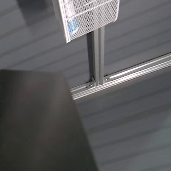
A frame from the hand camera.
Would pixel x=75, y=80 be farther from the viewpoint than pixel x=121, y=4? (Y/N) Y
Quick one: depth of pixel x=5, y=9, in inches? 18.2 inches
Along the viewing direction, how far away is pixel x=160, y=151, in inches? 27.9 inches
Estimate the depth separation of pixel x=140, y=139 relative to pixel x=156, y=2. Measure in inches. 3.8 inches
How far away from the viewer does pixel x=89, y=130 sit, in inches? 29.9 inches
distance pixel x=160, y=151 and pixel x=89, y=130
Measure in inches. 9.3 inches
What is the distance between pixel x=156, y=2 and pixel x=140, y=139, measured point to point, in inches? 15.6 inches
